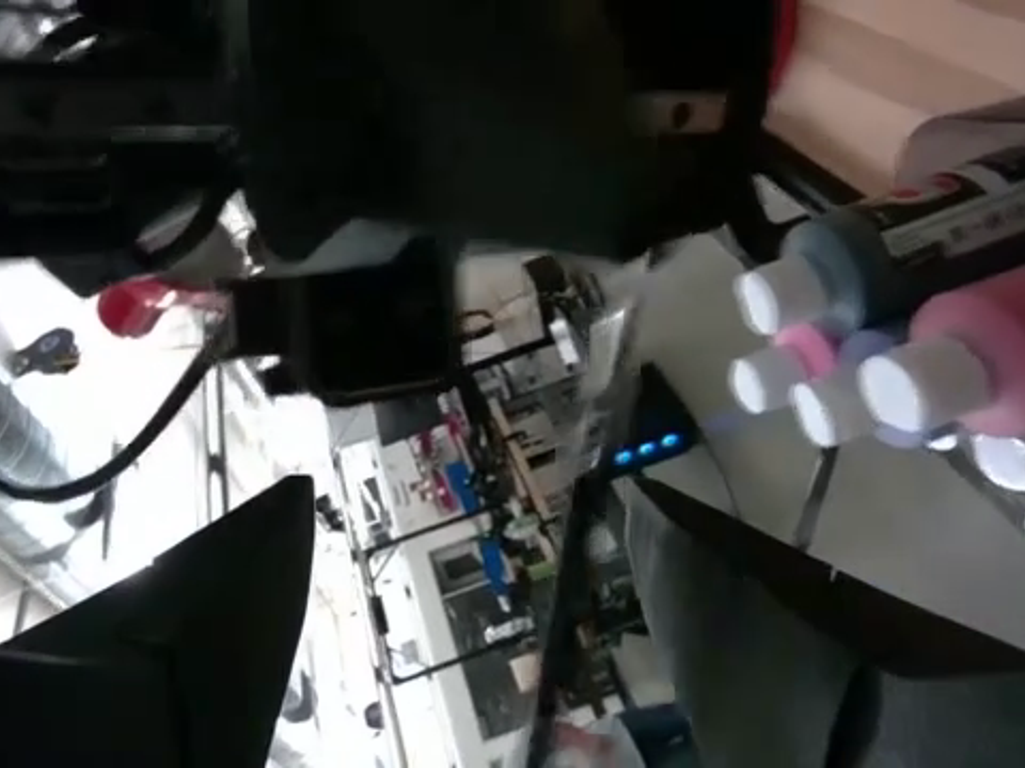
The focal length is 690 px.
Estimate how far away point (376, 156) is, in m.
0.116
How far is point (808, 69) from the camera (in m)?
0.450
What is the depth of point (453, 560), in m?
4.447
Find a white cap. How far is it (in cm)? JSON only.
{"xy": [923, 382], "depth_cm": 20.9}
